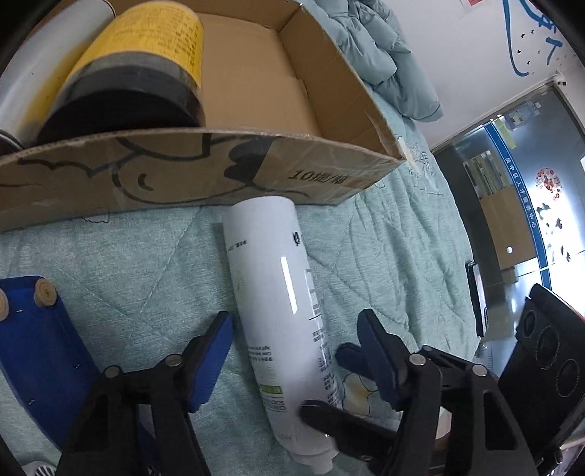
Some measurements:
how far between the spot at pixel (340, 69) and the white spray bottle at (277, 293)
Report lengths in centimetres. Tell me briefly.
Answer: Straight line: 23.3 centimetres.
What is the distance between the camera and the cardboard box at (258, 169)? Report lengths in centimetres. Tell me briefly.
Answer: The depth is 12.2 centimetres.
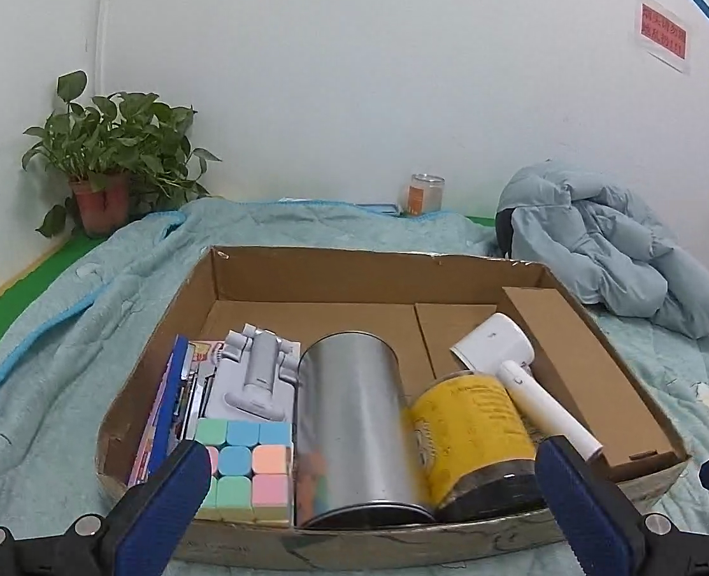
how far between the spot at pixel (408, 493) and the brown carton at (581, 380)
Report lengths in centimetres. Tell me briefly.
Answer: Straight line: 21.1 centimetres.
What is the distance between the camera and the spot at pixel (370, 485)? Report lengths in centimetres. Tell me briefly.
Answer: The depth is 19.8 centimetres.
